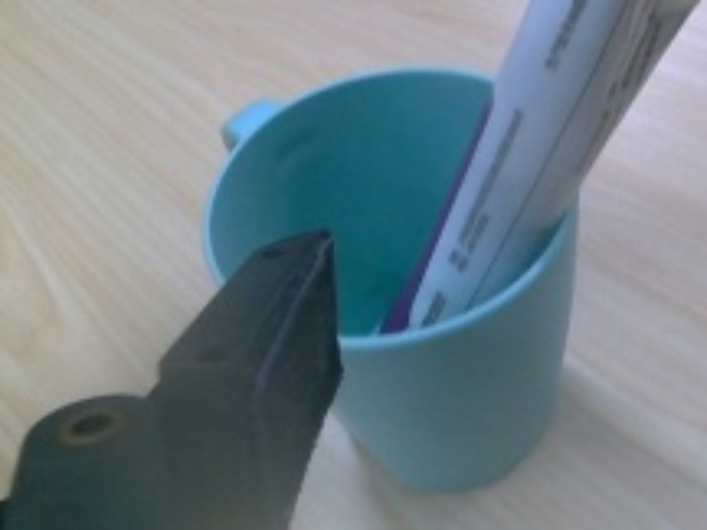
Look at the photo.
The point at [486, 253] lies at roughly 15 cm from the camera.
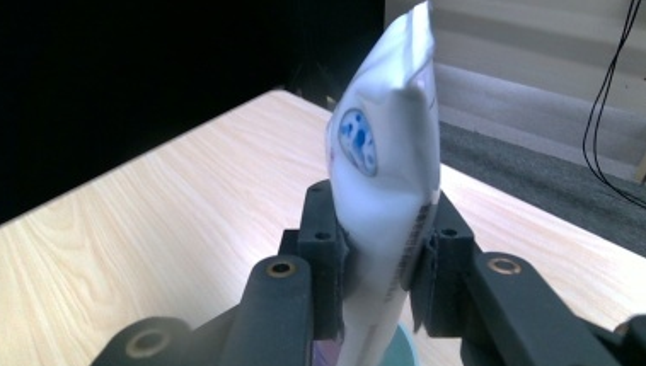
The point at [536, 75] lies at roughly 121 cm from the camera.
